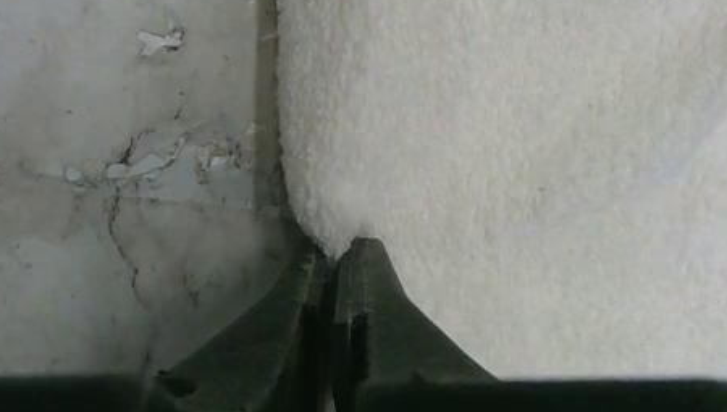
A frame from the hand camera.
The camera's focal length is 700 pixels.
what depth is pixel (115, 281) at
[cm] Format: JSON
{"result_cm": 13.8}
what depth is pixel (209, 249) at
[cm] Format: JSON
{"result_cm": 14.5}
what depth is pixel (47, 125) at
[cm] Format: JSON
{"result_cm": 12.8}
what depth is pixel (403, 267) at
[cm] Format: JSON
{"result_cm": 15.8}
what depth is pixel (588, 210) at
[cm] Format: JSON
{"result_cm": 17.3}
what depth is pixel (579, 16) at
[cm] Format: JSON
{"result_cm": 15.9}
